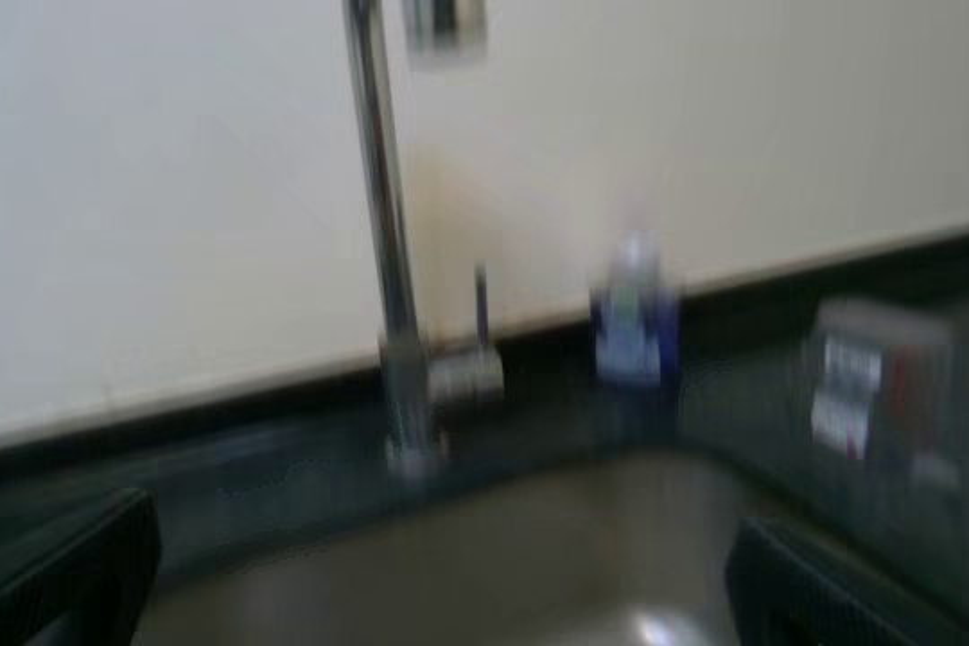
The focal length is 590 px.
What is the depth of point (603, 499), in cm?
41.7
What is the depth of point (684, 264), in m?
0.612
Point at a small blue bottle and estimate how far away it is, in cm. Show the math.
Position in the image: (634, 331)
Edge pixels: (591, 312), (677, 312)
Size in pixels = 677 − 591 = 86 px
Actual size ≈ 7.1 cm
Depth = focal length × actual size ÷ size in pixels = 590 × 7.1 ÷ 86 = 48.7 cm
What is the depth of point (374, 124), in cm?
37.6
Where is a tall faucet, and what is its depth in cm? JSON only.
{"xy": [392, 270], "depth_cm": 40.2}
